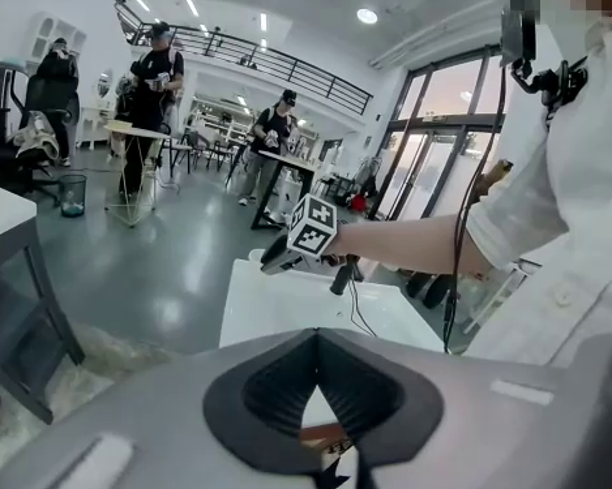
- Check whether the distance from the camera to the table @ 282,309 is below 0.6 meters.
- Yes
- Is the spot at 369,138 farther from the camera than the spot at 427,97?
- Yes
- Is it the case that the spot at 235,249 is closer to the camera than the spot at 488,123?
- Yes
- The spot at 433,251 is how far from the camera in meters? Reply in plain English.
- 0.28 meters, roughly.
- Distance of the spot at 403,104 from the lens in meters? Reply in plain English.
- The camera is 4.13 meters from the spot at 403,104.
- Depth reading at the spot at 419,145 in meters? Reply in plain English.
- The camera is 3.47 meters from the spot at 419,145.
